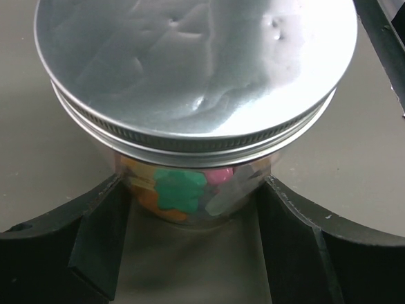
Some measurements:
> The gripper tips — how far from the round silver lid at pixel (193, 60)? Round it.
Approx. 0.10 meters.
